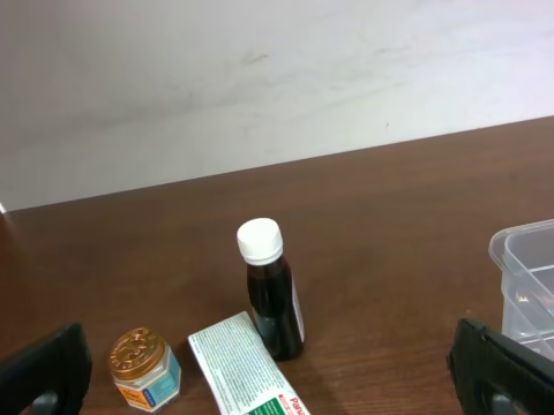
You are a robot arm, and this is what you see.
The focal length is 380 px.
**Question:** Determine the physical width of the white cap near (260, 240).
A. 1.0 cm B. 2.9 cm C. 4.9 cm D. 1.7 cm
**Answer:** B

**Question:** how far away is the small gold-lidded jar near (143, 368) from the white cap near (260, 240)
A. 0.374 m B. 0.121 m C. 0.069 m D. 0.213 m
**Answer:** B

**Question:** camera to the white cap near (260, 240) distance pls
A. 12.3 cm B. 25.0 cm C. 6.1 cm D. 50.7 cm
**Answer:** B

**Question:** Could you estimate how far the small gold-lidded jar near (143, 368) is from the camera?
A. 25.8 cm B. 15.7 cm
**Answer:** A

